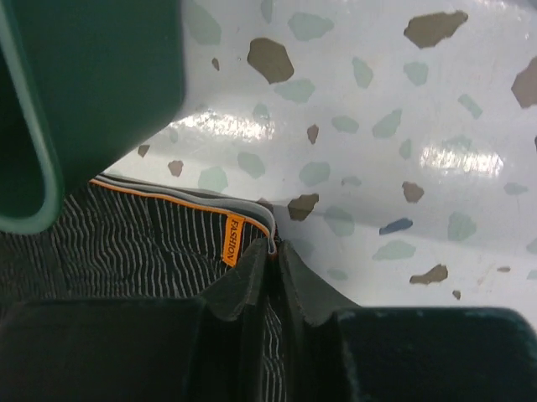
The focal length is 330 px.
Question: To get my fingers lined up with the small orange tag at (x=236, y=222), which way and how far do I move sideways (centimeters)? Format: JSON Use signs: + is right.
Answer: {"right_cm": -2}

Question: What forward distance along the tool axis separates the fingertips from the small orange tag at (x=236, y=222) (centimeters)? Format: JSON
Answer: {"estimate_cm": 2}

